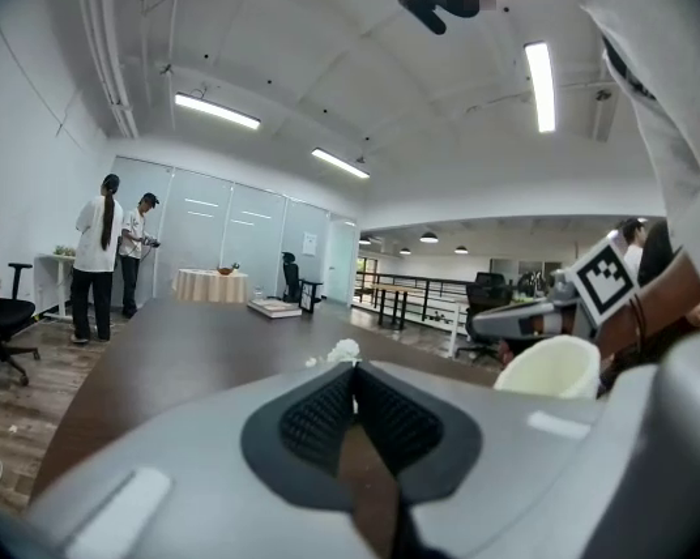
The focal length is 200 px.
Camera-to-spot at pixel (x=320, y=186) range?
a: 656 centimetres
b: 419 centimetres
c: 267 centimetres
d: 170 centimetres
-> b: 419 centimetres
Camera-to-spot at pixel (x=282, y=286) range?
a: 382 centimetres
b: 585 centimetres
-> a: 382 centimetres
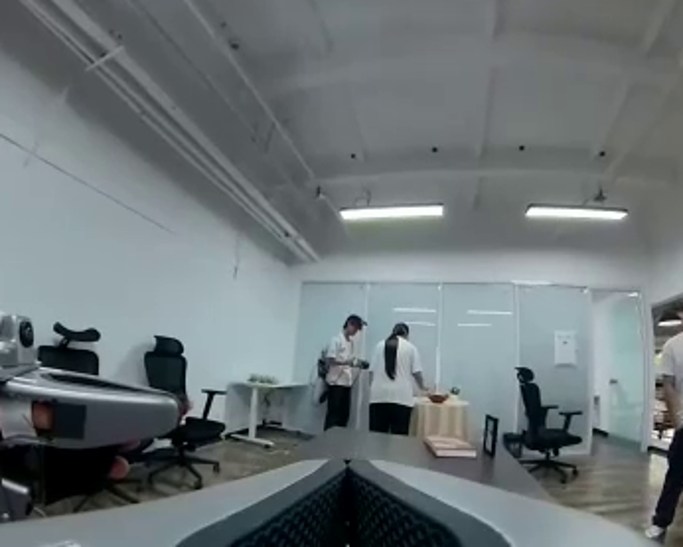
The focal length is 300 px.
Camera-to-spot at pixel (x=381, y=297) range?
a: 429 centimetres
b: 2542 centimetres
c: 1405 centimetres
d: 777 centimetres
-> a: 429 centimetres
Camera-to-spot at pixel (x=212, y=265) range?
a: 315 centimetres
b: 186 centimetres
-> a: 315 centimetres
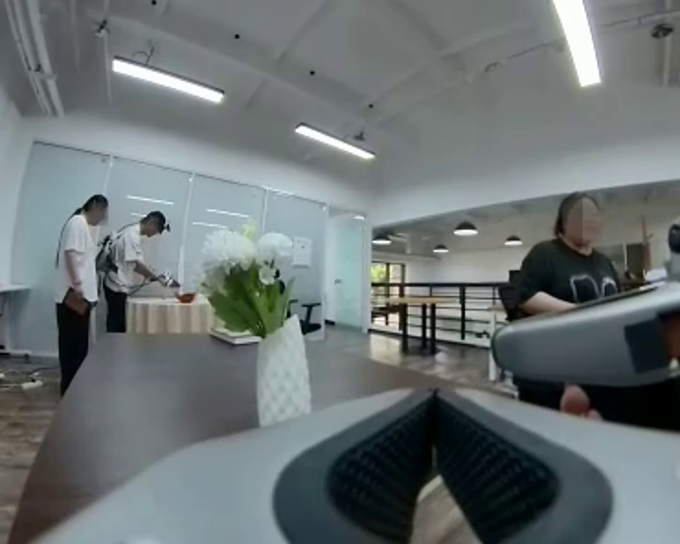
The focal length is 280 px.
Camera-to-spot at pixel (x=579, y=74) range?
a: 242 centimetres
b: 139 centimetres
c: 80 centimetres
d: 46 centimetres
-> b: 139 centimetres
Camera-to-spot at pixel (x=375, y=59) range?
a: 1336 centimetres
b: 290 centimetres
c: 622 centimetres
-> b: 290 centimetres
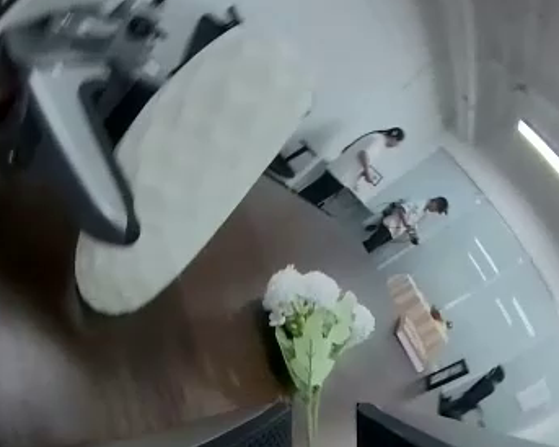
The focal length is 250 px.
Camera-to-spot at pixel (x=478, y=255) range?
a: 274 centimetres
b: 402 centimetres
c: 187 centimetres
d: 589 centimetres
-> a: 274 centimetres
Camera-to-spot at pixel (x=439, y=265) range?
a: 128 centimetres
b: 467 centimetres
c: 303 centimetres
d: 197 centimetres
-> c: 303 centimetres
